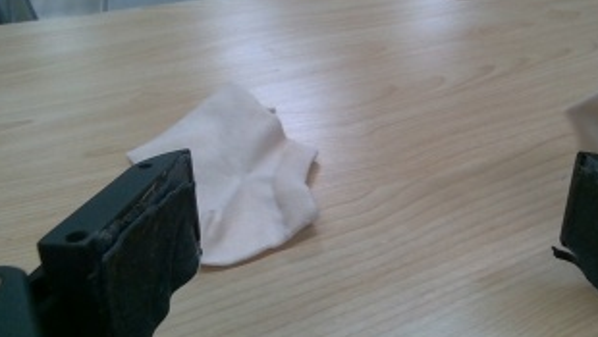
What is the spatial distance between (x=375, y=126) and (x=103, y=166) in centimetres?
16.9

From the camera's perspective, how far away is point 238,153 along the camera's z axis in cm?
23.9

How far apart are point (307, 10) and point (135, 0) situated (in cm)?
223.2

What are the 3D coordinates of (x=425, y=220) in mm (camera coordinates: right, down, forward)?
(66, 27, 213)

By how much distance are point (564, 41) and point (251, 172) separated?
1.055ft

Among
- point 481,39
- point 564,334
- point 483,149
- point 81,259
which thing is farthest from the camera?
point 481,39

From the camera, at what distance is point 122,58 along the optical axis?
363 mm

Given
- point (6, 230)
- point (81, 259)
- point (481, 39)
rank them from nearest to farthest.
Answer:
point (81, 259), point (6, 230), point (481, 39)

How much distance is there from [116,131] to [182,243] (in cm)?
22.0

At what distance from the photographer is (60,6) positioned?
2.290 meters

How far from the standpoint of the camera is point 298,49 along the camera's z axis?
36.5 cm

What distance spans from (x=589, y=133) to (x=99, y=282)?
0.166 metres

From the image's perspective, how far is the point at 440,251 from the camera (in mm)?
198

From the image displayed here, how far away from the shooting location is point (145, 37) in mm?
393

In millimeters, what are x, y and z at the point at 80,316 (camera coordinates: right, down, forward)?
(-33, 23, 67)

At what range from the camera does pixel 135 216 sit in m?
0.075

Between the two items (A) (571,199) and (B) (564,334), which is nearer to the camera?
(A) (571,199)

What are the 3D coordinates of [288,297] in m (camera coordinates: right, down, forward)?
(-0.004, 0.056, 0.185)

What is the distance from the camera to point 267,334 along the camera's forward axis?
173 millimetres

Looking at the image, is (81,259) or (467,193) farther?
(467,193)

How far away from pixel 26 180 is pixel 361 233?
0.193 m

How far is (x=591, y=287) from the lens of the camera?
0.177 metres

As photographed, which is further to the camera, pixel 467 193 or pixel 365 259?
pixel 467 193
